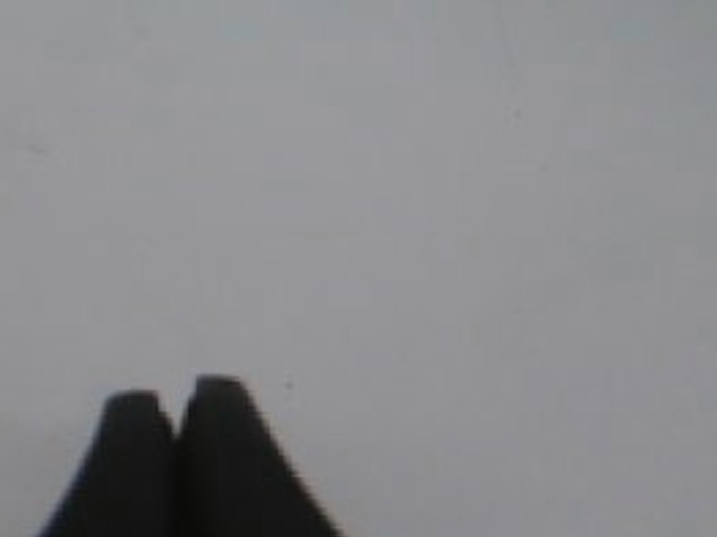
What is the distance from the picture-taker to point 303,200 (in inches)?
11.43

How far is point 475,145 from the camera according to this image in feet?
0.968

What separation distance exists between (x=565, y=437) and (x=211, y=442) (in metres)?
0.196

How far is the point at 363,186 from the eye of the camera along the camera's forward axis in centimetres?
29.2

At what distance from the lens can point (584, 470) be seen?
290 millimetres

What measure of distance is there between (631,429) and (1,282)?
13.5cm

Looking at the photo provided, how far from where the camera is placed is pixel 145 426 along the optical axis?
10.6cm

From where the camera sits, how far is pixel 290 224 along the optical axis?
0.949 ft

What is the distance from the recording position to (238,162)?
0.290 m

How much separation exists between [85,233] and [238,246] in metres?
0.033

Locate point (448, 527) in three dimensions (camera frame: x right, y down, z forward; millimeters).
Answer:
(18, 53, 287)

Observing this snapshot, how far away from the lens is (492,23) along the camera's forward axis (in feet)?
0.983

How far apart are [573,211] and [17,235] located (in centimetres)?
12.0

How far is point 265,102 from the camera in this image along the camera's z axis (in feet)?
0.961

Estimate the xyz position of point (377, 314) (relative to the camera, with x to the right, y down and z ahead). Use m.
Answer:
(0.004, 0.010, 0.288)

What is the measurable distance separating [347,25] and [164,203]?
57 millimetres

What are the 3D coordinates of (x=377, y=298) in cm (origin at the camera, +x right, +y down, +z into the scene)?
(0.4, 0.6, 28.9)
